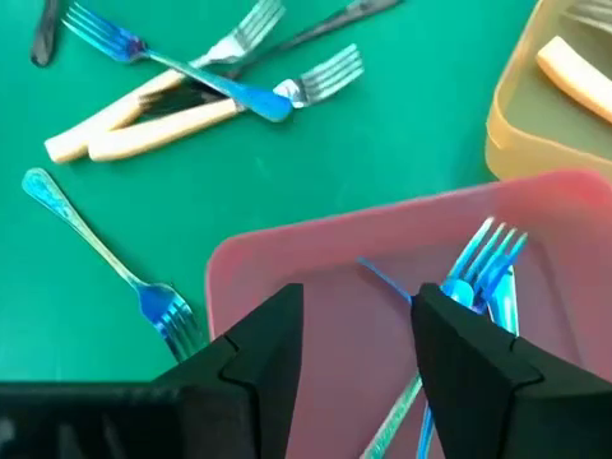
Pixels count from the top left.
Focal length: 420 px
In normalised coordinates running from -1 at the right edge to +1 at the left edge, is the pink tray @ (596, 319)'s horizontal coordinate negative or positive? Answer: negative
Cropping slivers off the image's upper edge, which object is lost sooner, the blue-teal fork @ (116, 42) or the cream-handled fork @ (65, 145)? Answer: the blue-teal fork
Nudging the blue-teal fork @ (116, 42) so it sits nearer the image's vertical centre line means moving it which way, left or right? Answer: right
